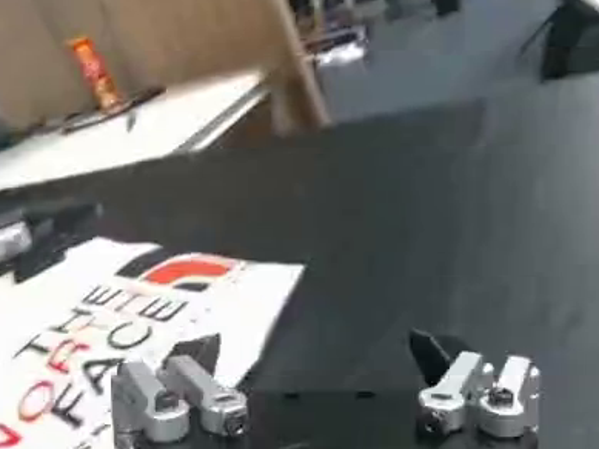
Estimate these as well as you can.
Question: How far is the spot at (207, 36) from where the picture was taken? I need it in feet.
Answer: 5.2

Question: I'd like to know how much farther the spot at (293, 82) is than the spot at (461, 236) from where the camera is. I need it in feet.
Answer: 2.9

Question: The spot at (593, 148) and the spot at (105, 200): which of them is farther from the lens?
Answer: spot at (105, 200)

